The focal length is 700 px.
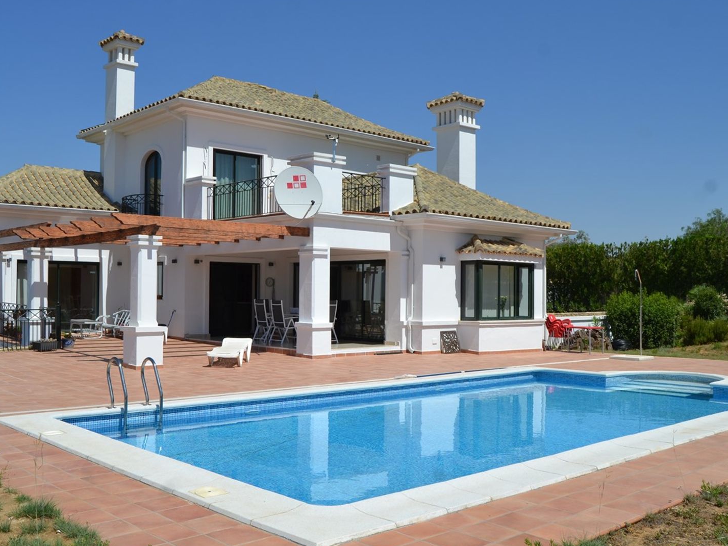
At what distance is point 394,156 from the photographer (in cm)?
2514

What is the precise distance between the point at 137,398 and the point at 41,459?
3.69 metres

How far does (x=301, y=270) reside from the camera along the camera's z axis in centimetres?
1736

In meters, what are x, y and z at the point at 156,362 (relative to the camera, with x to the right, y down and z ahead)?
(-4.46, 1.91, 14.72)

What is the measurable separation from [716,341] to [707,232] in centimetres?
4167

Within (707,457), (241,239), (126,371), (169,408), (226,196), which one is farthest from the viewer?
(226,196)

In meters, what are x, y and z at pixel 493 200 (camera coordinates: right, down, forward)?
(4.23, -2.38, 23.24)

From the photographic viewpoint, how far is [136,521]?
5.07 m

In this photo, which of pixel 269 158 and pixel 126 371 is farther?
pixel 269 158

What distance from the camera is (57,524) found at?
16.0 ft

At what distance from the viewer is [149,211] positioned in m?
21.7

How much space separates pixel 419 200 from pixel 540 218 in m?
4.97

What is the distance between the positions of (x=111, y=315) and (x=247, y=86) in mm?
8813

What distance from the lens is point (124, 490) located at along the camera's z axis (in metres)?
5.89

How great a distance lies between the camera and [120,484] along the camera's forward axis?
6078mm

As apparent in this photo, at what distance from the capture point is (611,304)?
2330 cm

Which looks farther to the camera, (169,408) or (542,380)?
(542,380)

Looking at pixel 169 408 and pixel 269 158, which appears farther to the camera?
pixel 269 158

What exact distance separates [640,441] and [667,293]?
2495cm

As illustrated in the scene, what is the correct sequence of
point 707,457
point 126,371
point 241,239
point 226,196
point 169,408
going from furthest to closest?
point 226,196 → point 241,239 → point 126,371 → point 169,408 → point 707,457

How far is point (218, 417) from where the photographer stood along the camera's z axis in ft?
34.1

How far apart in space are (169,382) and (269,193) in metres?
8.43

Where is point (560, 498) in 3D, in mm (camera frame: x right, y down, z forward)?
(1634, 1875, 5903)
